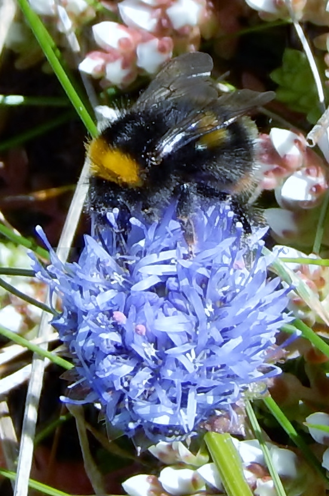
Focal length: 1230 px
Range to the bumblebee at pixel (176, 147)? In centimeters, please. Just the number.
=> 9.5
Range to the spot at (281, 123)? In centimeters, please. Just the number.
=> 12.1
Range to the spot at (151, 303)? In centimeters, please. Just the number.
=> 9.6
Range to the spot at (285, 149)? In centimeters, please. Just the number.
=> 11.4
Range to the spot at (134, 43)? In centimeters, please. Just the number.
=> 11.9
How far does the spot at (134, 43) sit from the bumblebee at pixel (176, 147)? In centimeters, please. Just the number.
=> 2.7
